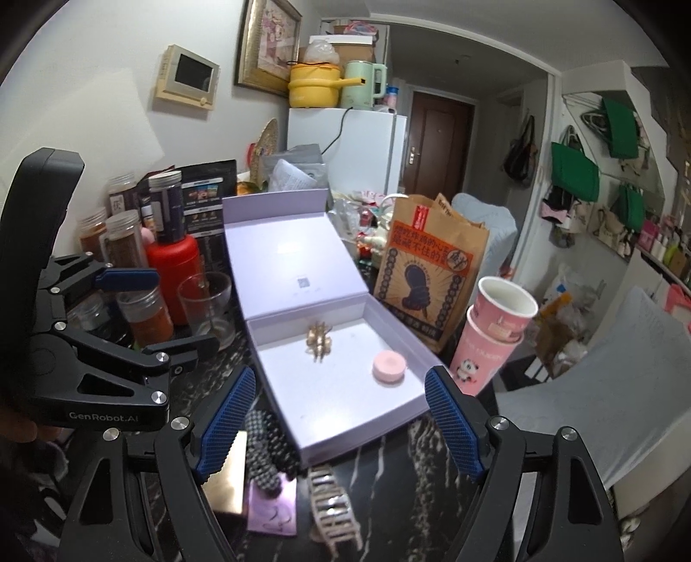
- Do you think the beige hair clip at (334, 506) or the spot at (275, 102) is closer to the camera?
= beige hair clip at (334, 506)
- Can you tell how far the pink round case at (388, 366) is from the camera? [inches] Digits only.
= 15.0
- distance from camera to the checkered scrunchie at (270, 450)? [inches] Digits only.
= 9.8
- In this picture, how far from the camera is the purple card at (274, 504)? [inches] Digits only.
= 8.2
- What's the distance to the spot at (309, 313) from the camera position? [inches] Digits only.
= 17.2
